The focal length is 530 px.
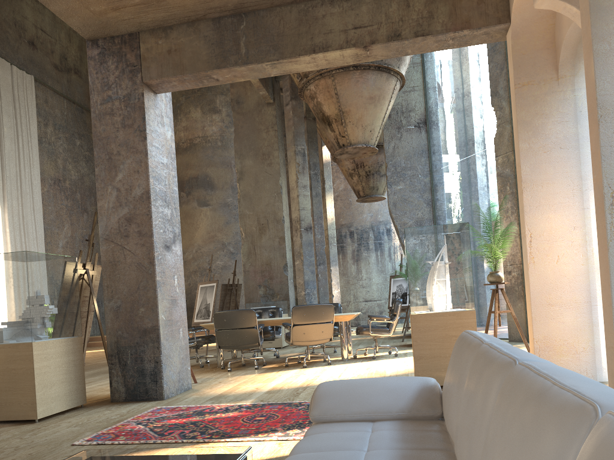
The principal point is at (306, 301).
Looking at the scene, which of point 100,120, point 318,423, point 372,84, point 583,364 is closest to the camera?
point 318,423

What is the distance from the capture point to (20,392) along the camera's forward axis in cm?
473

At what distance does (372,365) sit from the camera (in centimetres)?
713

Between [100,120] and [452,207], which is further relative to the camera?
[452,207]

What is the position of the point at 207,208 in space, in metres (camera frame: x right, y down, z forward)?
(-3.67, -3.45, 19.50)

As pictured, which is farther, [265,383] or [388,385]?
[265,383]

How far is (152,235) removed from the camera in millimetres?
5477

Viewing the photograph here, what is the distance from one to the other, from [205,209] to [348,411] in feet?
59.4

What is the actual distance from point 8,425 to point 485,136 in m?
13.1

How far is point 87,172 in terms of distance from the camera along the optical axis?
19.4 m

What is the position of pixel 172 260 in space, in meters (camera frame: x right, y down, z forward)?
(-1.50, -0.46, 5.90)

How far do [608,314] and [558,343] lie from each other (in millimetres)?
1912

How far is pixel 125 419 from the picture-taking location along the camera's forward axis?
4.57m

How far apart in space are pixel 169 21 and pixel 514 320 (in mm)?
4704

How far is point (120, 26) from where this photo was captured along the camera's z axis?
17.6ft

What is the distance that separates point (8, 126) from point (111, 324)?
12959 mm

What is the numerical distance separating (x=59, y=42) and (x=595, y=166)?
20.1 m

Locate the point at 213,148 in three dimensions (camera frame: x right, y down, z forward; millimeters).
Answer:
(-3453, -5648, 19517)

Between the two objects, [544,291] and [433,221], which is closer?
[544,291]

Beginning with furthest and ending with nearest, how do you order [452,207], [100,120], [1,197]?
[452,207] > [1,197] > [100,120]

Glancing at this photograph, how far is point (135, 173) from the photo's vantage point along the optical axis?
5.51m

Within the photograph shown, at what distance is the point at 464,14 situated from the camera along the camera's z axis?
4.90 metres

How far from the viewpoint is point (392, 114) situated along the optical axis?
1138 cm
